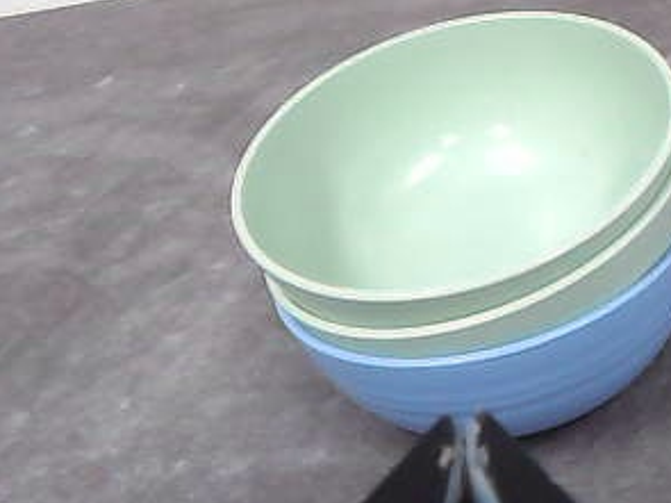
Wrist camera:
1. If I'm looking through this camera, how far away is the spot at pixel (x=394, y=89)?
(1) 200 millimeters (2) 358 millimeters (3) 641 millimeters
2
2. Depth estimate for the spot at pixel (x=496, y=299), please.
(1) 141 millimeters (2) 77 millimeters (3) 466 millimeters (4) 256 millimeters
4
3. what is distance of the spot at pixel (x=601, y=419) to the camera
(1) 514 millimeters (2) 863 millimeters (3) 306 millimeters (4) 1449 millimeters
3
4. Identify the one closer to the camera: the spot at pixel (x=658, y=28) or the spot at pixel (x=351, y=151).
(1) the spot at pixel (x=658, y=28) (2) the spot at pixel (x=351, y=151)
2
5. What's the distance to the spot at pixel (x=394, y=169) from the camera position?
(1) 385 millimeters (2) 628 millimeters
1
6. What's the spatial distance between the spot at pixel (x=496, y=299) and the spot at pixel (x=601, y=419)?
(1) 75 millimeters (2) 19 millimeters (3) 150 millimeters (4) 38 millimeters
1
7. For this image, determine the depth of the spot at pixel (x=612, y=394).
(1) 291 millimeters (2) 632 millimeters
1
